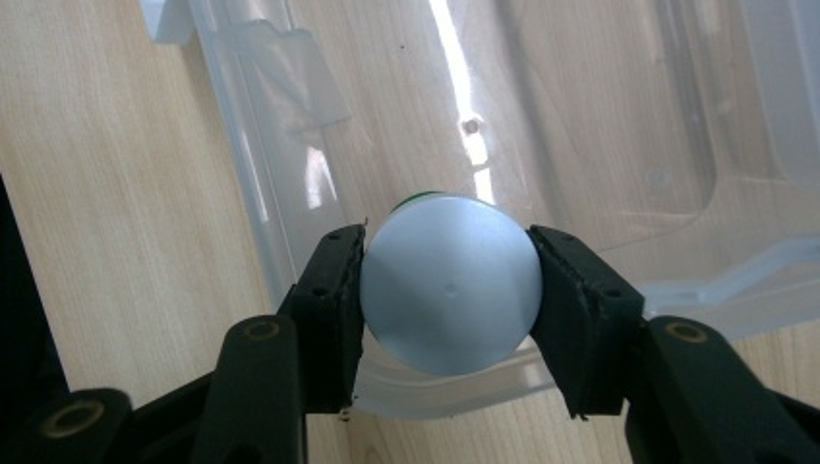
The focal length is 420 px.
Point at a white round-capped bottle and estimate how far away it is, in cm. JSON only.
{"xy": [445, 294], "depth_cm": 8.7}
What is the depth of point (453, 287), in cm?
8.7
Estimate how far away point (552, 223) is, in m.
0.199
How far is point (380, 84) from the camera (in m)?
0.195
